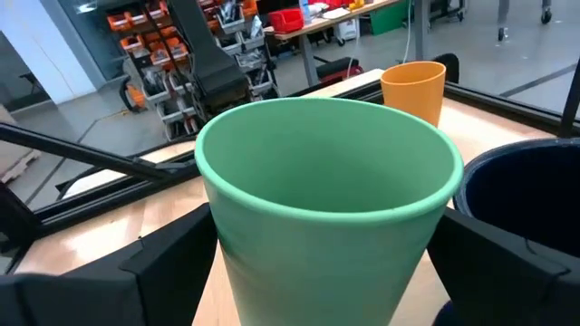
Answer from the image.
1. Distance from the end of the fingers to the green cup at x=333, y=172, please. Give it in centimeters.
About 4.1 centimeters.
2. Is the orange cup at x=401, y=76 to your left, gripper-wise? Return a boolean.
false
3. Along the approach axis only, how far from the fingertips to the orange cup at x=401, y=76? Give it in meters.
Approximately 0.325 meters.
